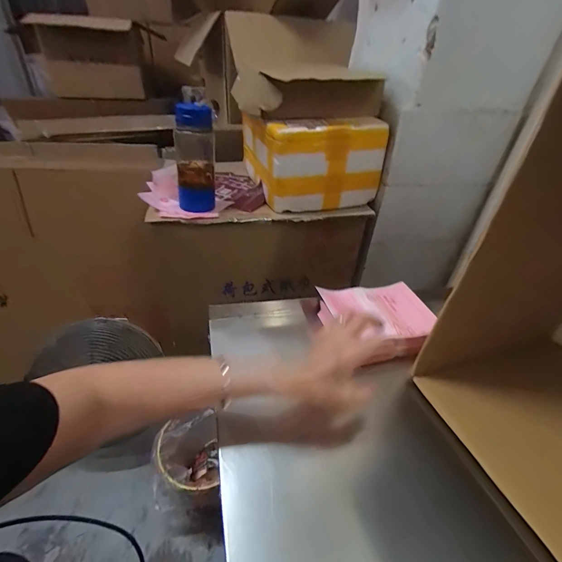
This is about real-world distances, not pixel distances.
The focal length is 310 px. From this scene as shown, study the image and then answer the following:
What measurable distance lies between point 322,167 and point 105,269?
32.93 inches

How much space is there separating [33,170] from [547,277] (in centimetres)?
114.3

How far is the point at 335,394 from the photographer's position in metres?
0.351

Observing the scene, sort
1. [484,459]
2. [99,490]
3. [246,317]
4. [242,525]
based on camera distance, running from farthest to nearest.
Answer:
[99,490]
[242,525]
[246,317]
[484,459]

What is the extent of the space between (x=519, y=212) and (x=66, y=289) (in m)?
1.240

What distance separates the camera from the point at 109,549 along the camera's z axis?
81.8 cm

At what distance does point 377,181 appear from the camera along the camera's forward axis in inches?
28.31

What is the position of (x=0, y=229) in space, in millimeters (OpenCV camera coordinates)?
(-814, -149, 911)

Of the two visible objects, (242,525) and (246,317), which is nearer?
(246,317)

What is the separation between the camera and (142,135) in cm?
185.8

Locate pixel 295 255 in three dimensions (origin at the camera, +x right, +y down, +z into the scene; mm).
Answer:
(36, -63, 774)

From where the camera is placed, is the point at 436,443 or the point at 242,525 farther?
the point at 242,525

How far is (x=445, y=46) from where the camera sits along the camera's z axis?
0.564 meters

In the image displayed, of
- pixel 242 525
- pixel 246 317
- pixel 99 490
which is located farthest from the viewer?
pixel 99 490

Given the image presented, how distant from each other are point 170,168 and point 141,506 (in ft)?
3.030

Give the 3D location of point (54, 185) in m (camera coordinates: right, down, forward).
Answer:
(-0.631, -0.266, 0.875)

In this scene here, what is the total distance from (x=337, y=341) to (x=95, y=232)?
37.59 inches

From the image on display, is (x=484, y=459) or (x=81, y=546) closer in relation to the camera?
(x=484, y=459)

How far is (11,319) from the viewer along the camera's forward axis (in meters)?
1.012

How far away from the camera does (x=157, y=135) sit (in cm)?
190.8

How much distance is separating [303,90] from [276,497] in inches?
31.45

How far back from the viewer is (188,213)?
682 millimetres

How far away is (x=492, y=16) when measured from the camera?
553 millimetres
